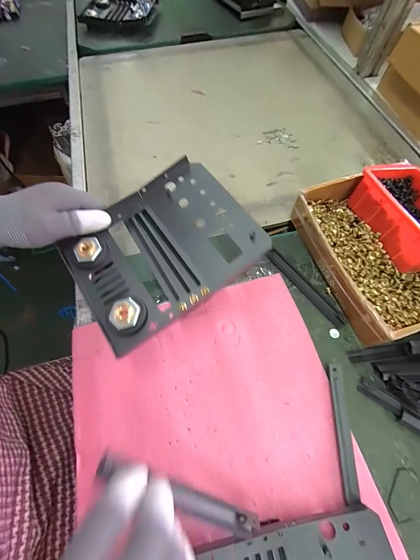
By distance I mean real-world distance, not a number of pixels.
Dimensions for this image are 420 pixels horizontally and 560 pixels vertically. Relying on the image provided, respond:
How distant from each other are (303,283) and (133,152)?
15.55 inches

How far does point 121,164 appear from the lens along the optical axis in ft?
1.509

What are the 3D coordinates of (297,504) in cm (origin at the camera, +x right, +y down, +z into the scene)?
(8.2, 21.1, 24.3)

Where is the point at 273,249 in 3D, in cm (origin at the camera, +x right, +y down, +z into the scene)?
(9.0, -4.4, 35.1)

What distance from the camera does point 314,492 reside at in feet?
0.809

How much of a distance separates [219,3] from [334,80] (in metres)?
0.464

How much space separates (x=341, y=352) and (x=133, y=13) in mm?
907

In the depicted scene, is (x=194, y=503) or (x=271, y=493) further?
(x=271, y=493)

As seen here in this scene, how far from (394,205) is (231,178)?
25.0 centimetres

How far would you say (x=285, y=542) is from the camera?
8.89 inches

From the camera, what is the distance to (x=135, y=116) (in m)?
0.491

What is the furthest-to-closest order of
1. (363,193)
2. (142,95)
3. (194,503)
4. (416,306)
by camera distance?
(142,95)
(363,193)
(416,306)
(194,503)

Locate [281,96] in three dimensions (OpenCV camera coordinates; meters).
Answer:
(0.167, -0.430, 0.566)

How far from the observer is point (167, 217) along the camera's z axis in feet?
0.948

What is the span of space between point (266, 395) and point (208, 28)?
0.828 meters

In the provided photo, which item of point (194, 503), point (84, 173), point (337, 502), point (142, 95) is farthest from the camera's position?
point (142, 95)

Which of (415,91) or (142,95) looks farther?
(142,95)

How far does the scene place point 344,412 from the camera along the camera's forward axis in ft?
0.889

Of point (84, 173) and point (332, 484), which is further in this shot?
point (84, 173)

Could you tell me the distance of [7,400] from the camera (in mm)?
302

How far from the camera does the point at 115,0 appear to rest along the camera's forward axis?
25.26 inches

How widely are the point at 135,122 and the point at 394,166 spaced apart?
45.8 cm

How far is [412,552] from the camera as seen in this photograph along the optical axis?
0.235 m
